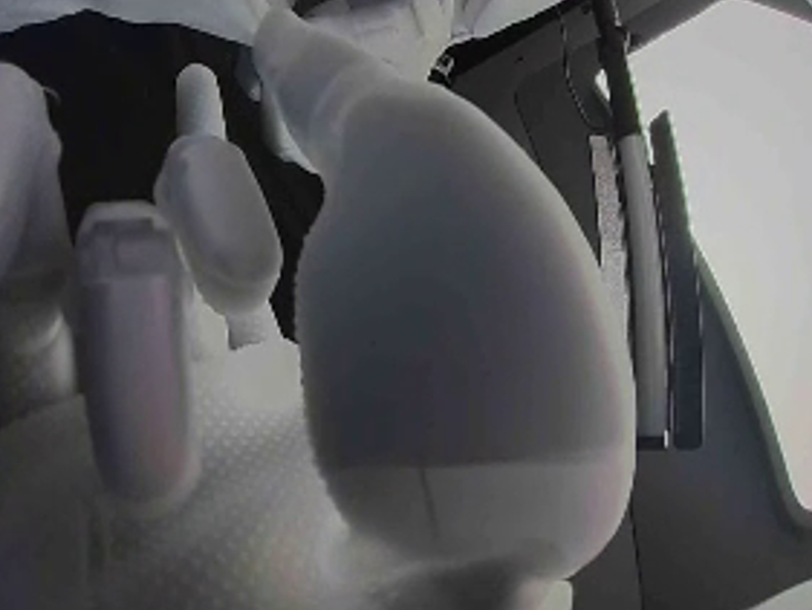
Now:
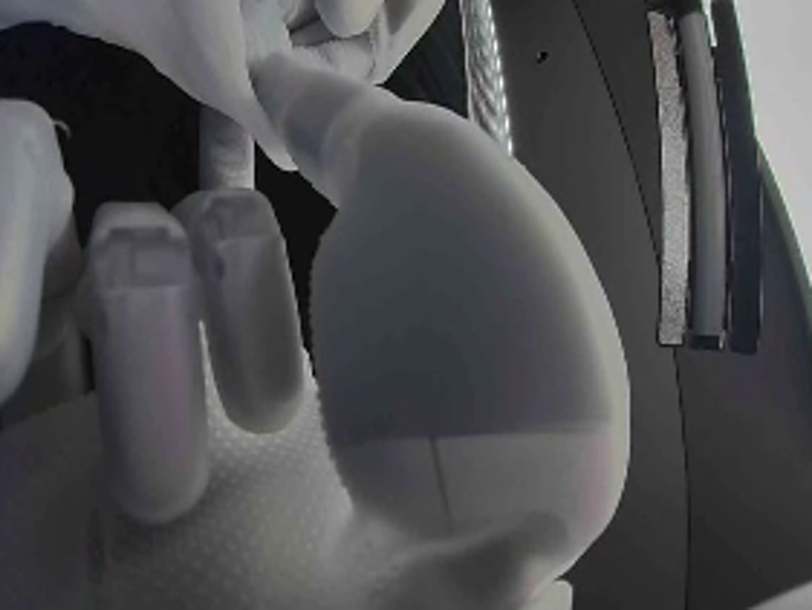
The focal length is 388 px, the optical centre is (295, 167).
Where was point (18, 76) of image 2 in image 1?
out of view
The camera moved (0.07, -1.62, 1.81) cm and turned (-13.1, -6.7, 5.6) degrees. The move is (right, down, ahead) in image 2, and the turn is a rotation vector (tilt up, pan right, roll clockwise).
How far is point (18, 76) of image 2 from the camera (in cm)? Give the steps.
In image 1: out of view, so can't triangulate
Estimated depth ≈ 49.5 cm
